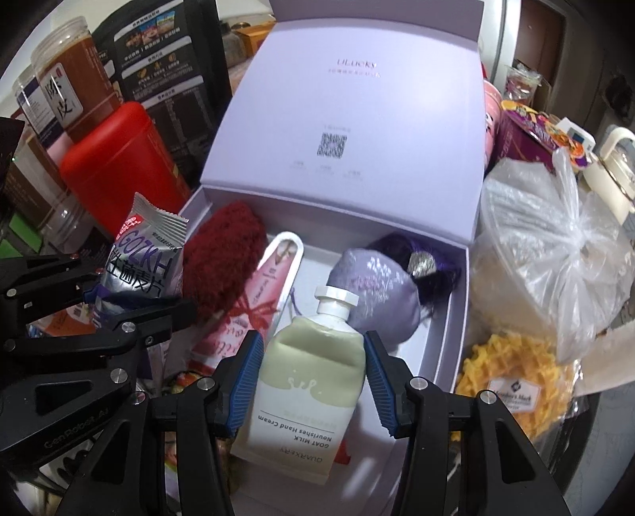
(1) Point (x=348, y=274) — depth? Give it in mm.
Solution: Approximately 133 mm.
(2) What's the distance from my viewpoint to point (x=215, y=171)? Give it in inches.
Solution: 7 in or so.
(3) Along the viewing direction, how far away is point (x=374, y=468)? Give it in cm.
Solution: 13 cm from the camera.
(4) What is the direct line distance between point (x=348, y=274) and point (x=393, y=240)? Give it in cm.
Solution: That's roughly 5 cm.
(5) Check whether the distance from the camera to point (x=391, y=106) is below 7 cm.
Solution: nope
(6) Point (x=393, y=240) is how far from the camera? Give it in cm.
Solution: Approximately 15 cm.
